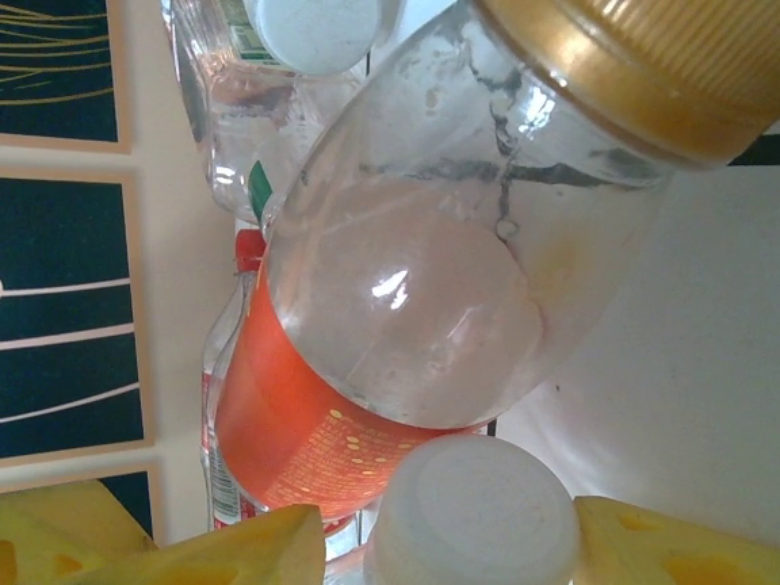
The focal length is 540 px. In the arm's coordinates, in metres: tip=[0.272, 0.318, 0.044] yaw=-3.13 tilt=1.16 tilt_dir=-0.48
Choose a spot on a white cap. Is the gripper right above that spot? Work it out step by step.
White cap: at (474, 551)
Spot straight below the gripper: (444, 528)
Offset right in the picture ≈ 0.017 m
Offset up in the picture ≈ 0.004 m
Picture right, in the arm's axes = (cos(yaw), sin(yaw)) = (cos(-3.13), sin(-3.13)) = (-1.000, -0.012)
Picture up, in the arm's axes = (-sin(yaw), cos(yaw)) = (0.012, -1.000)
Move = offset right × picture right + offset up × picture up = 0.017 × (-1.000, -0.012) + 0.004 × (0.012, -1.000) = (-0.017, -0.004) m
New position = tip + move = (0.272, 0.318) + (-0.017, -0.004) = (0.255, 0.314) m
Length of the move = √((-0.017)² + (-0.004)²) = 0.017 m
Lined up (within 0.02 m)? 0.017 < 0.02, so yes
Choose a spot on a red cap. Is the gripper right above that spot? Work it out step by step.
Red cap: at (248, 240)
Spot straight below the gripper: (444, 528)
Offset right in the picture ≈ -0.143 m
Offset up in the picture ≈ 0.071 m
Picture right, in the arm's axes = (cos(yaw), sin(yaw)) = (cos(-3.13), sin(-3.13)) = (-1.000, -0.012)
Picture up, in the arm's axes = (-sin(yaw), cos(yaw)) = (0.012, -1.000)
Move = offset right × picture right + offset up × picture up = -0.143 × (-1.000, -0.012) + 0.071 × (0.012, -1.000) = (0.144, -0.069) m
New position = tip + move = (0.272, 0.318) + (0.144, -0.069) = (0.416, 0.249) m
Length of the move = √(0.144² + (-0.069)²) = 0.160 m
Lined up (within 0.02 m)? 0.160 ≥ 0.02, so no
